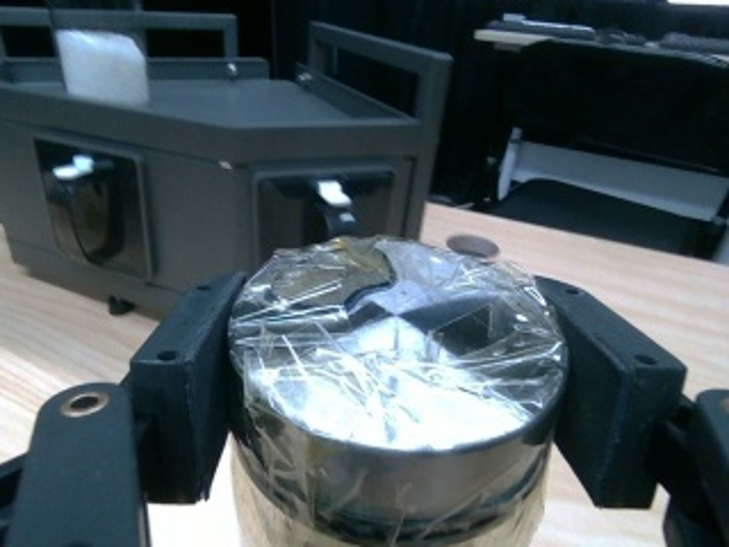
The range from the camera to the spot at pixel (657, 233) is 1136 millimetres.
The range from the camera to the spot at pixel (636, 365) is 69 millimetres.
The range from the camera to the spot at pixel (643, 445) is 71 millimetres.
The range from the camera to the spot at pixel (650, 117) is 851 millimetres.
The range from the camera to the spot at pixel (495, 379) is 70 millimetres.
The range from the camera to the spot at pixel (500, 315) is 81 millimetres.
